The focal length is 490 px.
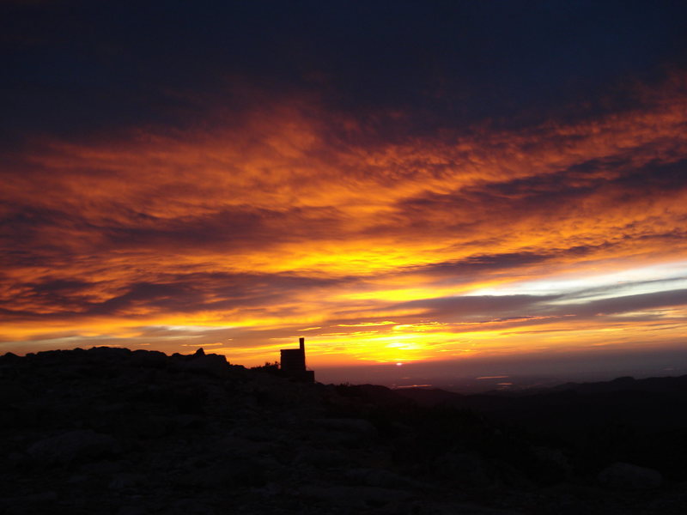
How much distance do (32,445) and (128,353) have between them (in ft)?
33.0

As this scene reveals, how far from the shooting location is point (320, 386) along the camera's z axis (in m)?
19.8

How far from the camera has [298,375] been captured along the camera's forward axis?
2189cm

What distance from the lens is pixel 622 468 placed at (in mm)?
10008

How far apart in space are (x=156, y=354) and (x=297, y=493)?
42.3 ft

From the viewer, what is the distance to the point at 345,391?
63.6 ft

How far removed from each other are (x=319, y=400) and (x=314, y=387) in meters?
2.71

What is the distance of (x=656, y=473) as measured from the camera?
9.75 metres

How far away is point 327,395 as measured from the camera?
1762 cm

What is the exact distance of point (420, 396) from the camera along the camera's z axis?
116 ft

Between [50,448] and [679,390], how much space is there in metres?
69.0

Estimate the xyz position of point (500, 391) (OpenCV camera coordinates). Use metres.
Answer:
(20.66, 17.71, 64.56)

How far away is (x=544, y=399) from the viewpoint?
163 ft

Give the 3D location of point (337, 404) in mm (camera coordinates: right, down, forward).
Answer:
(-210, 4792, 15938)

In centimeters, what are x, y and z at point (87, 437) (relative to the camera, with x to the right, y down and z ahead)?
(-511, 359, 977)

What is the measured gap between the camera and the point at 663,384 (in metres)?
71.8

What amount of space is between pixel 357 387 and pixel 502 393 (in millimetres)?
43148

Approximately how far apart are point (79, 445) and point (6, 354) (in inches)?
459
